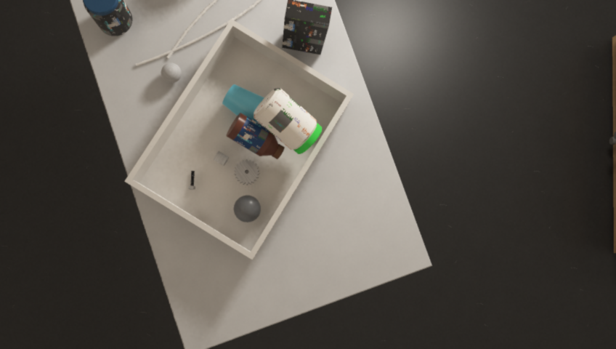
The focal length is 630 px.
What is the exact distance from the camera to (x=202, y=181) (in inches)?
53.07

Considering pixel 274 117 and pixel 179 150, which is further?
pixel 179 150

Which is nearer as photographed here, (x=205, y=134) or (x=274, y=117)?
(x=274, y=117)

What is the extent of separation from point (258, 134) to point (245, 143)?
0.104 ft

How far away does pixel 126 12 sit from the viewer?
1318 mm

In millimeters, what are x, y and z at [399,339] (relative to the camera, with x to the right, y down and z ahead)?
(294, 530, 2035)

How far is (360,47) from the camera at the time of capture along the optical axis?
213.4 cm

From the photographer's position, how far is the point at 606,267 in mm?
2107

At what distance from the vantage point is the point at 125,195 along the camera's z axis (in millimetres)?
2027

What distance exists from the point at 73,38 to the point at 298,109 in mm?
1155

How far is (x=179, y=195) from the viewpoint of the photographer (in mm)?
1341

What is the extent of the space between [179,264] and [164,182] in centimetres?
17.6

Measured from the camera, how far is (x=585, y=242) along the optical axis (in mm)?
2112

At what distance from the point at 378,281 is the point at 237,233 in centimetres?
31.8

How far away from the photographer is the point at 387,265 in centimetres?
135.8

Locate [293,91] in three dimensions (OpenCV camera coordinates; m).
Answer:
(-0.033, -0.180, 1.383)

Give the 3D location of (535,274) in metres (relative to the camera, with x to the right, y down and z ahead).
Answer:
(0.753, 0.330, 2.089)

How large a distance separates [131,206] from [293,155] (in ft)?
2.824

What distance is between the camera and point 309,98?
1.383 m

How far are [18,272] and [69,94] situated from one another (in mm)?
586
